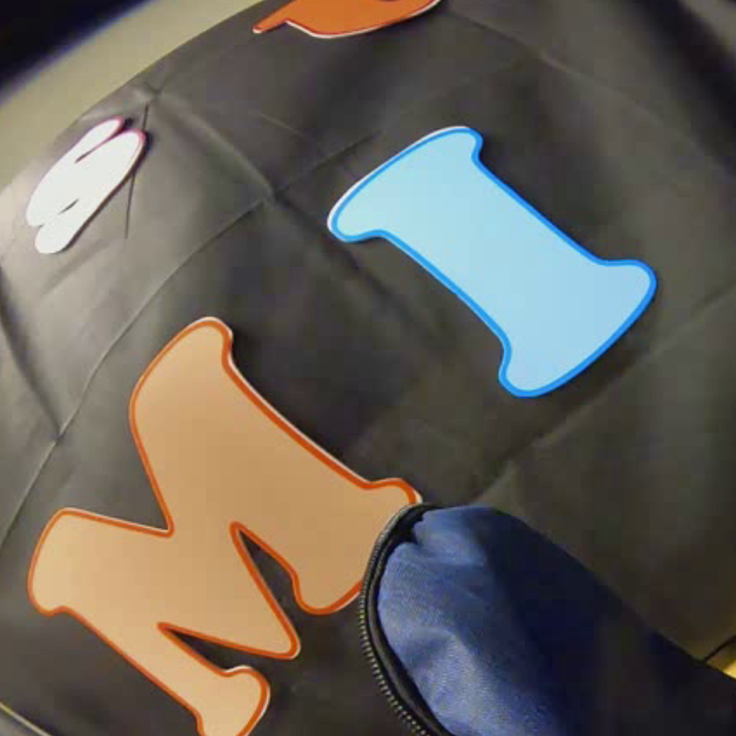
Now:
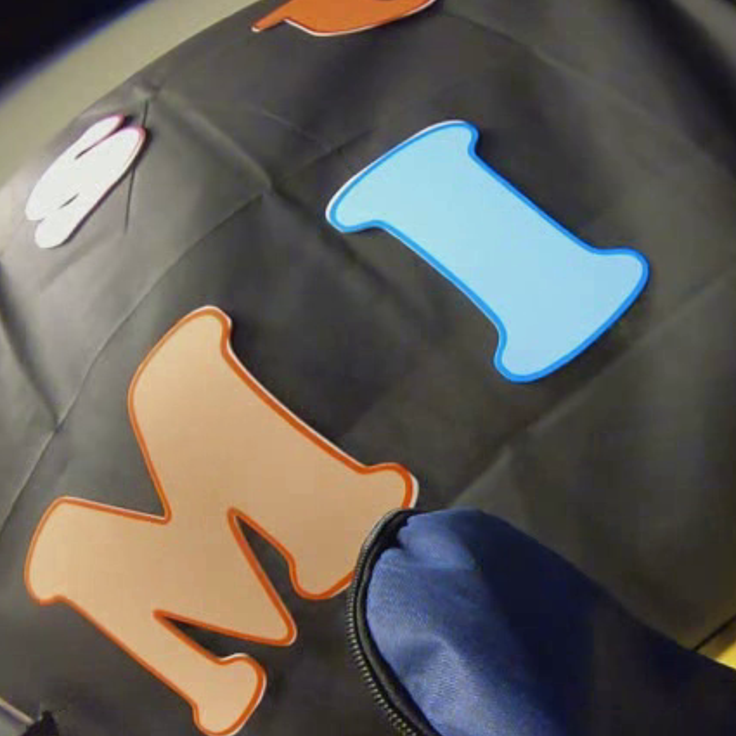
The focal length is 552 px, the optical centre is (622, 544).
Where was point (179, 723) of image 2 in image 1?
[182, 731]
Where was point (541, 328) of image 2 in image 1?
[546, 341]
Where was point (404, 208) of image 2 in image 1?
[407, 217]
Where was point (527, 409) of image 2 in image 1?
[532, 424]
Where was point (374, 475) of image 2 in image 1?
[378, 490]
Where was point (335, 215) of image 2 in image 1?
[337, 224]
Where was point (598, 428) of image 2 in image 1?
[604, 444]
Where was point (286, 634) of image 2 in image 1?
[290, 648]
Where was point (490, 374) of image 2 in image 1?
[495, 389]
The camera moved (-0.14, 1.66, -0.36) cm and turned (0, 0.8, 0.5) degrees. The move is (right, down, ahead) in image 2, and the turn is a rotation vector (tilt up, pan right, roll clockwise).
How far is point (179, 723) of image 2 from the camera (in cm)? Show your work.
Same point in image 1: (182, 731)
Lens distortion: too large to triangulate
Depth ~ 39.5 cm
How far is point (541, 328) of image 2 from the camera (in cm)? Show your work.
Same point in image 1: (546, 341)
Lens distortion: too large to triangulate
Depth ~ 41.8 cm
